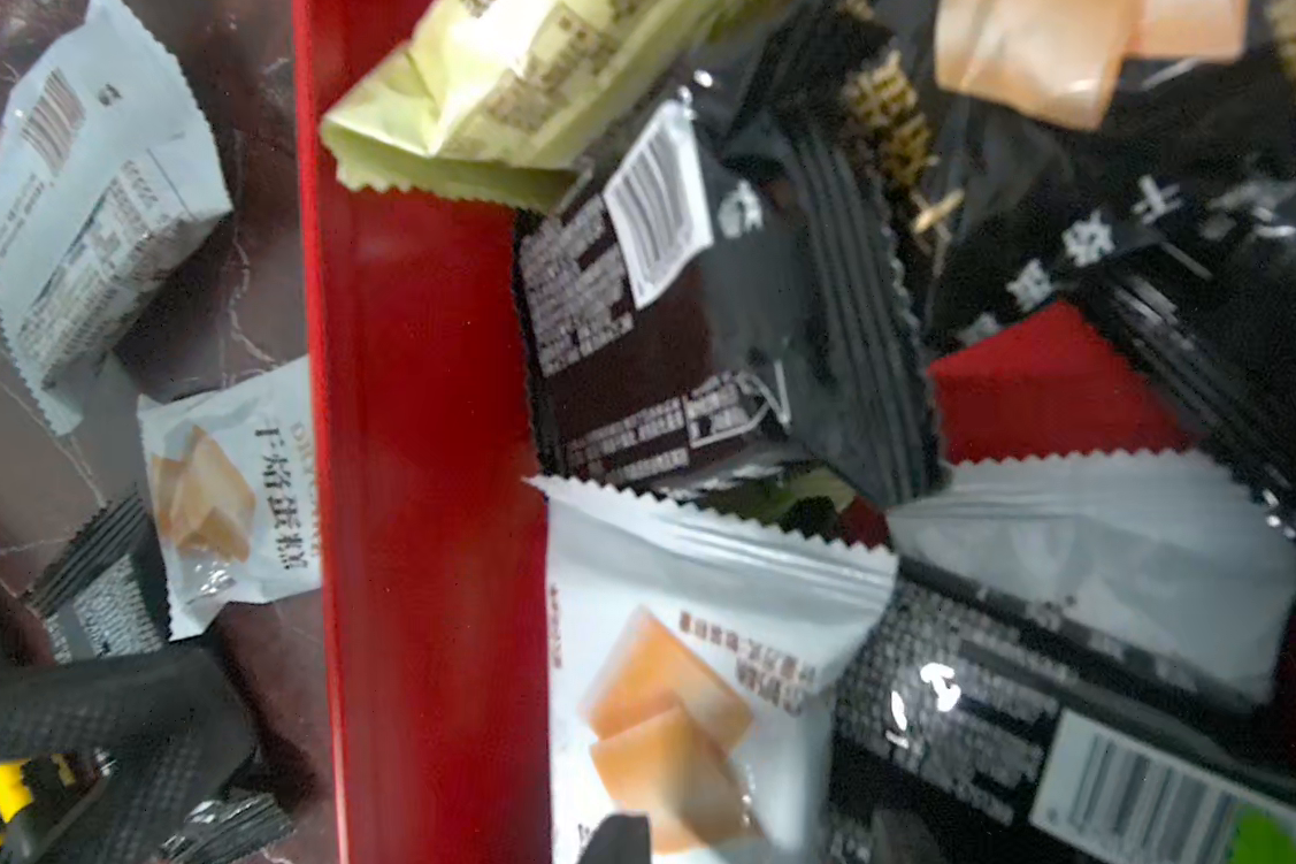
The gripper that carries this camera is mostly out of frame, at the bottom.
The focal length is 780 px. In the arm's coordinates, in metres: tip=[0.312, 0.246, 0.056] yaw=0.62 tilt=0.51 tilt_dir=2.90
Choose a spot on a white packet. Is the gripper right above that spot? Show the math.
White packet: pixel (87, 185)
Where the gripper would land: (766, 841)
Error right in the image ~ -0.165 m
Error up in the image ~ 0.089 m
Image right, in the arm's axes = (cos(yaw), sin(yaw)) = (cos(0.62), sin(0.62)) = (0.814, 0.581)
Image up, in the arm's axes = (-sin(yaw), cos(yaw)) = (-0.581, 0.814)
Move = error right * image right + error up * image up = -0.165 * (0.814, 0.581) + 0.089 * (-0.581, 0.814) = (-0.186, -0.023) m
New position = tip + move = (0.312, 0.246) + (-0.186, -0.023) = (0.126, 0.223) m
Length of the move = sqrt((-0.186)**2 + (-0.023)**2) = 0.187 m
Lined up (within 0.02 m)? 0.187 >= 0.02, so no
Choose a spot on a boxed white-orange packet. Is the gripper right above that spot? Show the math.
Boxed white-orange packet: pixel (685, 664)
Where the gripper would land: (766, 841)
Error right in the image ~ -0.010 m
Error up in the image ~ 0.020 m
Image right, in the arm's axes = (cos(yaw), sin(yaw)) = (cos(0.62), sin(0.62)) = (0.814, 0.581)
Image up, in the arm's axes = (-sin(yaw), cos(yaw)) = (-0.581, 0.814)
Move = error right * image right + error up * image up = -0.010 * (0.814, 0.581) + 0.020 * (-0.581, 0.814) = (-0.020, 0.010) m
New position = tip + move = (0.312, 0.246) + (-0.020, 0.010) = (0.292, 0.256) m
Length of the move = sqrt((-0.020)**2 + 0.010**2) = 0.022 m
Lined up (within 0.02 m)? 0.022 >= 0.02, so no
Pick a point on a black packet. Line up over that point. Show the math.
Black packet: pixel (104, 597)
Where the gripper would land: (766, 841)
Error right in the image ~ -0.183 m
Error up in the image ~ -0.001 m
Image right, in the arm's axes = (cos(yaw), sin(yaw)) = (cos(0.62), sin(0.62)) = (0.814, 0.581)
Image up, in the arm's axes = (-sin(yaw), cos(yaw)) = (-0.581, 0.814)
Move = error right * image right + error up * image up = -0.183 * (0.814, 0.581) + (-0.001) * (-0.581, 0.814) = (-0.148, -0.107) m
New position = tip + move = (0.312, 0.246) + (-0.148, -0.107) = (0.164, 0.139) m
Length of the move = sqrt((-0.148)**2 + (-0.107)**2) = 0.183 m
Lined up before the move (within 0.02 m)? 0.183 >= 0.02, so no
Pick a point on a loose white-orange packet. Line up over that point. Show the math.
Loose white-orange packet: pixel (230, 498)
Where the gripper would land: (766, 841)
Error right in the image ~ -0.131 m
Error up in the image ~ 0.027 m
Image right, in the arm's axes = (cos(yaw), sin(yaw)) = (cos(0.62), sin(0.62)) = (0.814, 0.581)
Image up, in the arm's axes = (-sin(yaw), cos(yaw)) = (-0.581, 0.814)
Move = error right * image right + error up * image up = -0.131 * (0.814, 0.581) + 0.027 * (-0.581, 0.814) = (-0.122, -0.054) m
New position = tip + move = (0.312, 0.246) + (-0.122, -0.054) = (0.190, 0.192) m
Length of the move = sqrt((-0.122)**2 + (-0.054)**2) = 0.133 m
Lined up before the move (within 0.02 m)? 0.133 >= 0.02, so no
